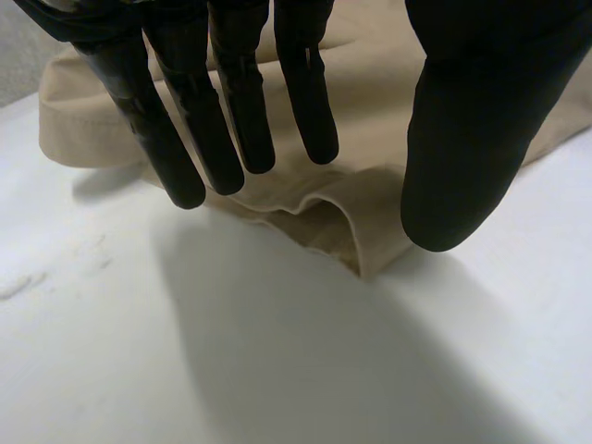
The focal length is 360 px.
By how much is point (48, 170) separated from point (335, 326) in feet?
0.983

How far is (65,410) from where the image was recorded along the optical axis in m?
0.125

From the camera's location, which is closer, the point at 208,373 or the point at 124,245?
the point at 208,373

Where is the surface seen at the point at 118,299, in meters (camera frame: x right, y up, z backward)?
(-0.078, -0.032, -0.158)

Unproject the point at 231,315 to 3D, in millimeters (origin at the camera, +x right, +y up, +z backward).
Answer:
(-24, -33, -132)

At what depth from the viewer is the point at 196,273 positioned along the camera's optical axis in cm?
15.5

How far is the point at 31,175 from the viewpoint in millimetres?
308

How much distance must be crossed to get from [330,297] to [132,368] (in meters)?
0.075

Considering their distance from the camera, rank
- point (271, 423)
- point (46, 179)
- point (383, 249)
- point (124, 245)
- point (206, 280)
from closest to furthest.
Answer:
point (271, 423) < point (383, 249) < point (206, 280) < point (124, 245) < point (46, 179)

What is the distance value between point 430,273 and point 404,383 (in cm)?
3.8

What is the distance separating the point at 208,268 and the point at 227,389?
0.057 meters

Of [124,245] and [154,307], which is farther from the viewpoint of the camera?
[124,245]

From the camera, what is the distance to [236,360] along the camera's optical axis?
0.386ft

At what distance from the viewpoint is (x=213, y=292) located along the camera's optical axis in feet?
0.471

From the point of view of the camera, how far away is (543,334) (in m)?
0.097

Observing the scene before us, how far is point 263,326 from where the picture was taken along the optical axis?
0.408 feet

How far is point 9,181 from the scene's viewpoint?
31.1 cm

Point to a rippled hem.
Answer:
(360,236)
